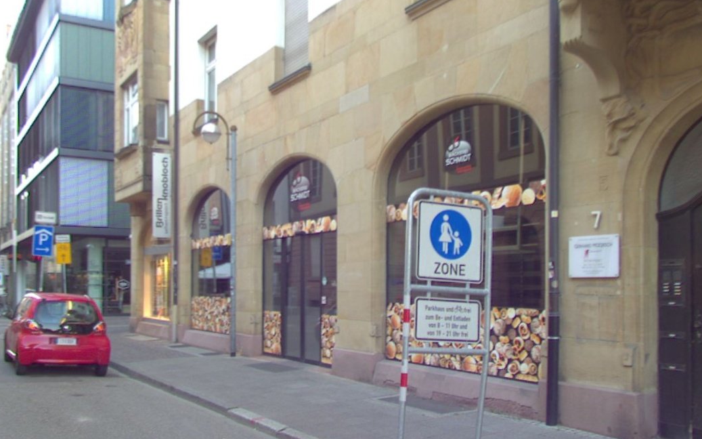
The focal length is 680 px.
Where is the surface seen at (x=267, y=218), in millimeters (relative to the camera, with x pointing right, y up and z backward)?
(-1727, 19, -13644)

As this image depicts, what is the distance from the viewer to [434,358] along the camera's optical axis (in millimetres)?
9043

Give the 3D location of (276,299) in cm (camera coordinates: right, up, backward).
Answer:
(-154, -157, -1359)

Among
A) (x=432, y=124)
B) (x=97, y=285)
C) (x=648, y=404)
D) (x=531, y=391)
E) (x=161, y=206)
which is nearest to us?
(x=648, y=404)

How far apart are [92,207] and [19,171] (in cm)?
1524

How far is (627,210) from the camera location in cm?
670

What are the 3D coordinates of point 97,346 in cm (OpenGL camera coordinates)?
(-456, -220, -1156)

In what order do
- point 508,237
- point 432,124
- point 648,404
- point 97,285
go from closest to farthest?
point 508,237, point 648,404, point 432,124, point 97,285

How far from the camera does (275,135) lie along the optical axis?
12.8 m

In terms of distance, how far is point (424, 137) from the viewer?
391 inches

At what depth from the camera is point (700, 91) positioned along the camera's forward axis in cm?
629

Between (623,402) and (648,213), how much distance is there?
1.72 meters

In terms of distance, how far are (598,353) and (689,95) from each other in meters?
2.40

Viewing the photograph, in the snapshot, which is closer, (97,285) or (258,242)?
(258,242)

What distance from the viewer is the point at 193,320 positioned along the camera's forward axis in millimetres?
16612

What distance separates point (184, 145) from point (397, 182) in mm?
8331

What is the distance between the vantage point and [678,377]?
6407mm

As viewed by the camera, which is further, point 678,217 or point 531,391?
point 531,391

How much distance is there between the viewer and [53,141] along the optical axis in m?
32.1

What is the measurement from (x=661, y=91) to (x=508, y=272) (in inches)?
99.2

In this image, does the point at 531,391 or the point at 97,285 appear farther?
the point at 97,285

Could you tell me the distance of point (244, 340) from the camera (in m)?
13.4

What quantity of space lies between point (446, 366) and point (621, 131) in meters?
3.60
